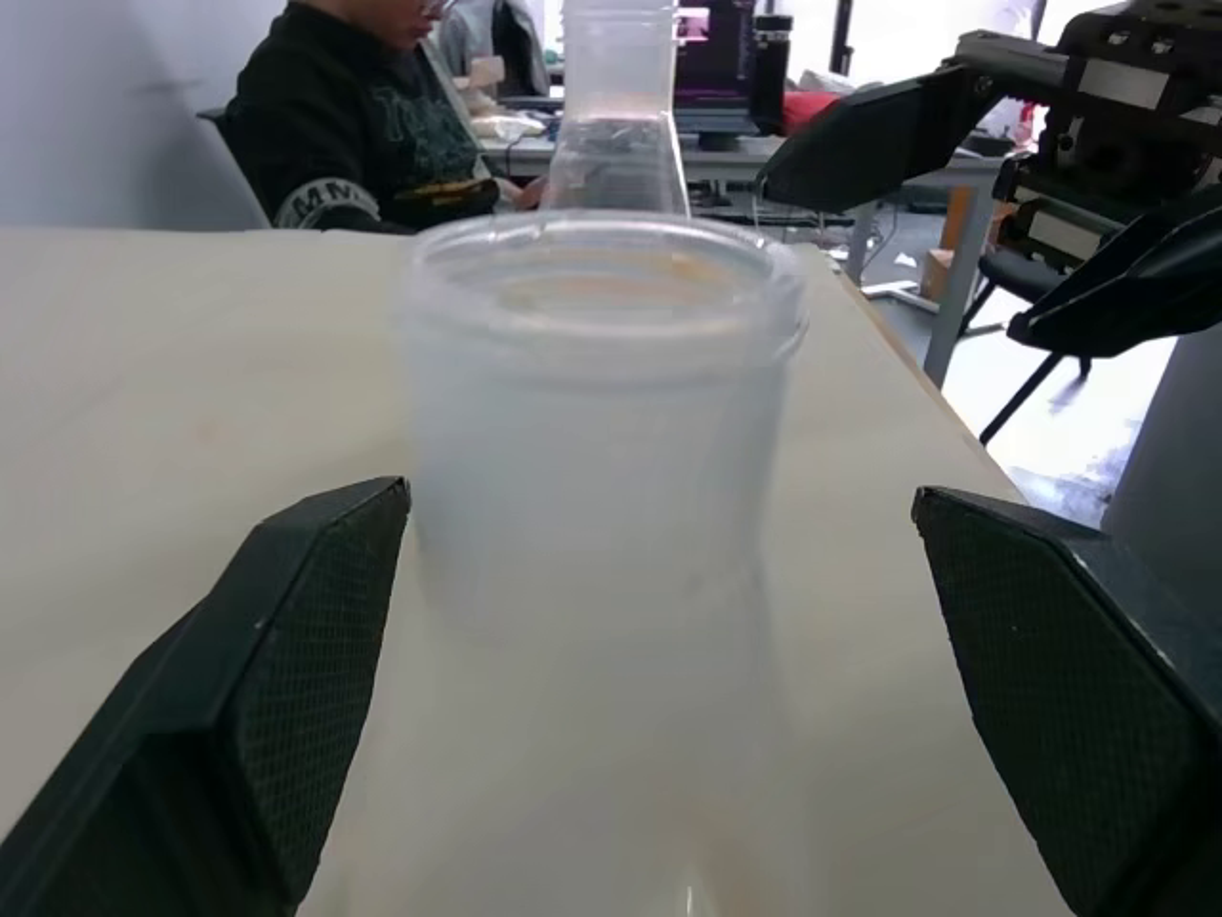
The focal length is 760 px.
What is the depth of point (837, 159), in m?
0.207
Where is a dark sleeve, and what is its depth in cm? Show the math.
Position in the image: (294, 132)
Endpoints: (245, 172), (364, 130)
Size in the image = sqrt((364 - 245)^2 + (172 - 130)^2) = 126 px
Real size ≈ 14.9 cm
Depth = focal length * real size / size in the image = 760 * 14.9 / 126 = 89.9 cm
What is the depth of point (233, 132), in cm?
86.5
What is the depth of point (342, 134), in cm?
89.4
